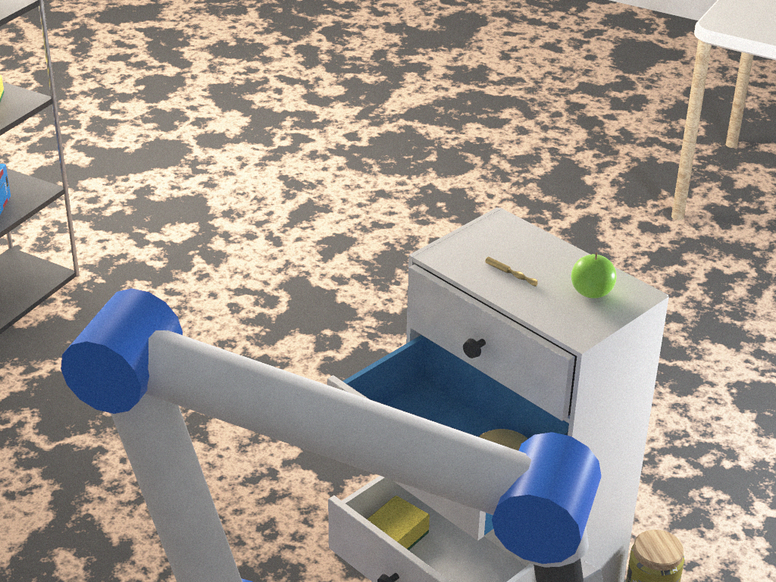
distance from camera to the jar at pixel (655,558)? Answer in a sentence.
It's 2.15 meters away.

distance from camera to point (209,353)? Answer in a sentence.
It's 1.69 meters away.

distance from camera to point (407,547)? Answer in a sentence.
It's 2.16 meters away.

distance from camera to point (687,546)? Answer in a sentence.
It's 2.36 meters away.

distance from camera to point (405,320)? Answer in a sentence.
It's 2.86 meters away.

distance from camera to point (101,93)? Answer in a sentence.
It's 3.64 meters away.

